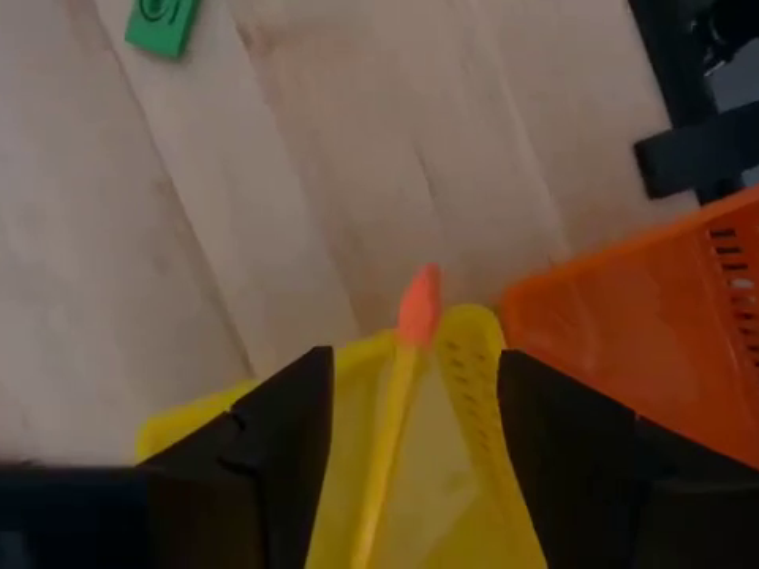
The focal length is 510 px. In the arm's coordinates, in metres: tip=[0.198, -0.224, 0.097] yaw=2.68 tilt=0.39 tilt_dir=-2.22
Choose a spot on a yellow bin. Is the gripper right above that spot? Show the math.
Yellow bin: pixel (462, 473)
Going straight down, the gripper lands at: (385, 342)
Error right in the image ≈ 0.032 m
Error up in the image ≈ -0.056 m
Image right, in the arm's axes = (cos(yaw), sin(yaw)) = (cos(2.68), sin(2.68)) = (-0.895, 0.445)
Image up, in the arm's axes = (-sin(yaw), cos(yaw)) = (-0.445, -0.895)
Move = error right × image right + error up × image up = 0.032 × (-0.895, 0.445) + (-0.056) × (-0.445, -0.895) = (-0.004, 0.064) m
Goal = tip + move = (0.198, -0.224) + (-0.004, 0.064) = (0.194, -0.160) m
Distance to move = √((-0.004)² + 0.064²) = 0.064 m
Lined up (within 0.02 m)? 0.064 ≥ 0.02, so no
